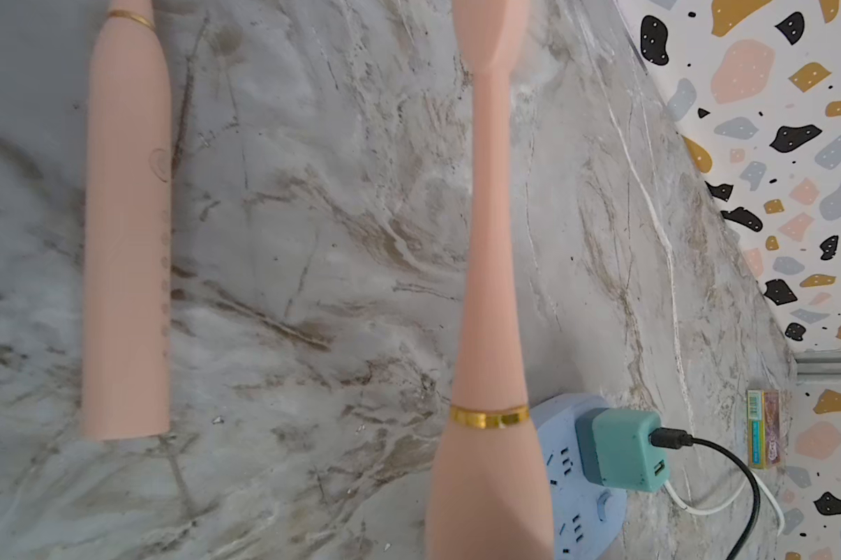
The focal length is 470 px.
The direct distance between the teal charger near (622,460) and the toothbrush near (125,365) works out to 24.1 centimeters.
The breadth of the teal charger near (622,460) is about 4.7 centimeters.
The distance from the camera to the toothbrush near (125,365) comes out to 15.4 centimeters.
